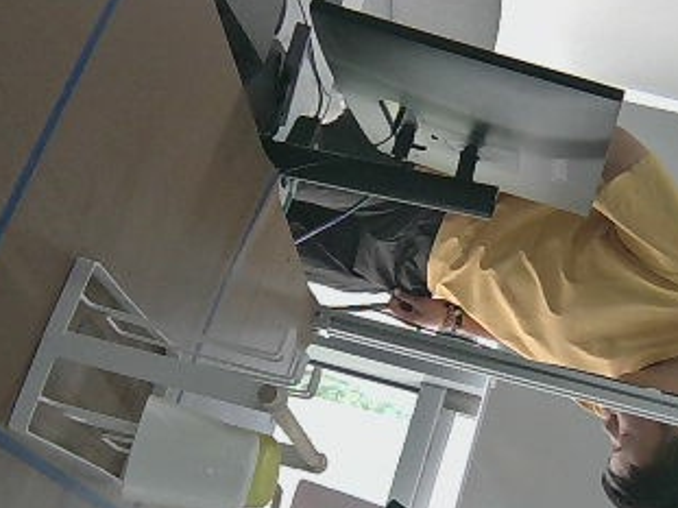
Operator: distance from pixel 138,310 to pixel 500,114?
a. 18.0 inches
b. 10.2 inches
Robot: a.
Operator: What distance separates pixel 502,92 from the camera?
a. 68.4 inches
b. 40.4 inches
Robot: b.
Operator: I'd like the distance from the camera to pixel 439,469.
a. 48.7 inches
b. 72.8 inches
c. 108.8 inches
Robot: c.
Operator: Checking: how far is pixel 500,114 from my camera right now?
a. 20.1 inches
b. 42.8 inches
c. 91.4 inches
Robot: b.
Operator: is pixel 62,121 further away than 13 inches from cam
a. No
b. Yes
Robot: b.
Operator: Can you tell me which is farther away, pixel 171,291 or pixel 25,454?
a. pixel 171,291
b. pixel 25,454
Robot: a.
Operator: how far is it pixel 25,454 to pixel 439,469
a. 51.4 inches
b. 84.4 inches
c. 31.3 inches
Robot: b.
